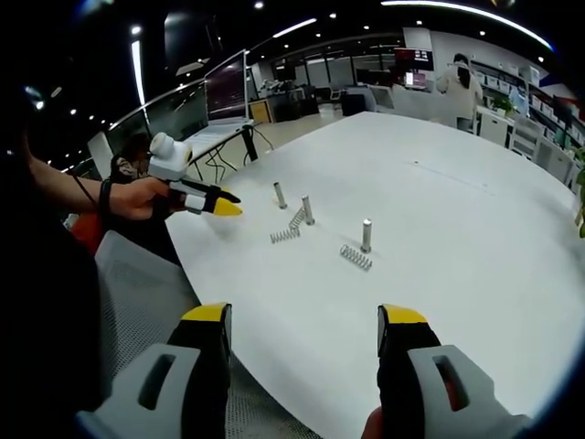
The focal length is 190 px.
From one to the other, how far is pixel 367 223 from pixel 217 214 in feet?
0.798

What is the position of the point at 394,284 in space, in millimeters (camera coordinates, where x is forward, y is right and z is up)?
(228, 126, -82)

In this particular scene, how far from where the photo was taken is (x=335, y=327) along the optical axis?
8.10 inches

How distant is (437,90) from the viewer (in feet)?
6.810

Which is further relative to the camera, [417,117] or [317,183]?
[417,117]

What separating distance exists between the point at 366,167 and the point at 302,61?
601.6 cm

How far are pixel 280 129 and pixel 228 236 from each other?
4.307 meters

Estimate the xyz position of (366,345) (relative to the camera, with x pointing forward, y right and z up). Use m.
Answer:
(0.180, 0.075, -0.138)

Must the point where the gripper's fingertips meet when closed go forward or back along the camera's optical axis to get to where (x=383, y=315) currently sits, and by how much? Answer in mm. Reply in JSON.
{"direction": "back", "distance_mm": 38}

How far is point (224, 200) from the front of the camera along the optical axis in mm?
315

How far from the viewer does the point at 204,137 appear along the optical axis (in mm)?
554

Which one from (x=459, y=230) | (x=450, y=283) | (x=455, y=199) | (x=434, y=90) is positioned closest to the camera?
(x=450, y=283)

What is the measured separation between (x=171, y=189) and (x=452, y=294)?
0.447 meters

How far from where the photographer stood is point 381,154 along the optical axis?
1.703 feet

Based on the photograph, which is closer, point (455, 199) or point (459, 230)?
point (459, 230)

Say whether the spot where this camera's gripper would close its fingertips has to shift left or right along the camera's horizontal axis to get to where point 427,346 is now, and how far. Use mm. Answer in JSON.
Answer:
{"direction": "right", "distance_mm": 49}

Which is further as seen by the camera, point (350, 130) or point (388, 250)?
point (350, 130)

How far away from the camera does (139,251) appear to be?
0.257 m

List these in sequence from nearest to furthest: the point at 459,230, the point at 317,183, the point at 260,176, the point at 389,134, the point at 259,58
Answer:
the point at 459,230
the point at 317,183
the point at 260,176
the point at 389,134
the point at 259,58

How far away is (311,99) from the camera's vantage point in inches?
175.91

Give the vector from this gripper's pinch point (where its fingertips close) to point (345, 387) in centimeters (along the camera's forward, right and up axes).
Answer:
(2.3, 4.4, -11.3)

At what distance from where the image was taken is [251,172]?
0.586 meters

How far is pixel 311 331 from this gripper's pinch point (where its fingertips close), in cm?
10.8

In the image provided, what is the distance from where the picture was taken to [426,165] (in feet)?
1.412

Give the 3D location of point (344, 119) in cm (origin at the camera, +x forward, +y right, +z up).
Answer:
(91.1, 23.7, 55.8)

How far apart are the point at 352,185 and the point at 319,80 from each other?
5.741 m

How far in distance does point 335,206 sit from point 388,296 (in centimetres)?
20.8
